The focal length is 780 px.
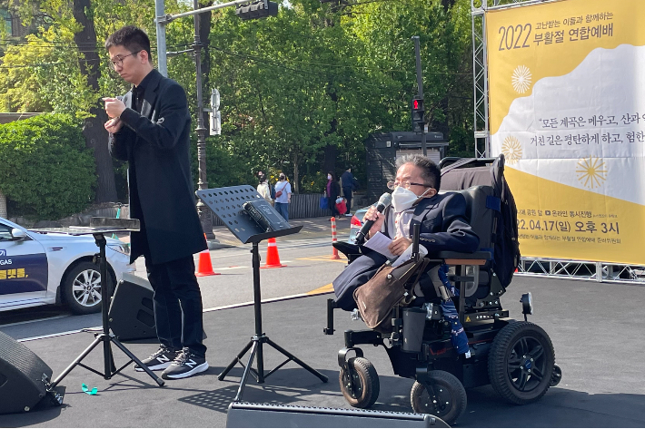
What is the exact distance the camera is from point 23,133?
80.4ft

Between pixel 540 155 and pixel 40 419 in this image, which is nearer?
pixel 40 419

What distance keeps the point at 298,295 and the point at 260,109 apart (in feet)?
67.9

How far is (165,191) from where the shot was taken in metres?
5.52

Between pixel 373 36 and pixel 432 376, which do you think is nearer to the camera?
pixel 432 376

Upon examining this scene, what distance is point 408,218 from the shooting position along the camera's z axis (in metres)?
4.98

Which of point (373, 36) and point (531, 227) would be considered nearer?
point (531, 227)

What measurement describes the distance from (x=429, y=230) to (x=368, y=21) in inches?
1299

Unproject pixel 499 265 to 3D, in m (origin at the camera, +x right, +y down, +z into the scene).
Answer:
(1.19, 0.34, 5.25)

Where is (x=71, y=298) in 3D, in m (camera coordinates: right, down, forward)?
(-2.99, 1.00, 9.24)

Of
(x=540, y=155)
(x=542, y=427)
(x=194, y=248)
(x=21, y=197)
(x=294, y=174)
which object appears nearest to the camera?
(x=542, y=427)

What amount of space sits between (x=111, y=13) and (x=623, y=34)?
20214 mm

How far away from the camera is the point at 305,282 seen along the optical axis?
38.2 ft

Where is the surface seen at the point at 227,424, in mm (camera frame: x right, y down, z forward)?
(-347, 767, 2840)

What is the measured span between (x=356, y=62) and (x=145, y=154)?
1121 inches

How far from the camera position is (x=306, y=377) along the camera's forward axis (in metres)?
5.65

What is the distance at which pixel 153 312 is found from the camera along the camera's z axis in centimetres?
695

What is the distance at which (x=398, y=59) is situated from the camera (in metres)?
35.4

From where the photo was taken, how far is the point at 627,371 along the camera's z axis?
5574mm

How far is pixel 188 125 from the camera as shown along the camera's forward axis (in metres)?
5.65

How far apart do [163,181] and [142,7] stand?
23077 millimetres

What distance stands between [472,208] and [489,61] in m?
6.87

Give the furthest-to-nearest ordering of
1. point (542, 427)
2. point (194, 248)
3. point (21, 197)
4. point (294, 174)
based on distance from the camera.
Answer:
point (294, 174) → point (21, 197) → point (194, 248) → point (542, 427)
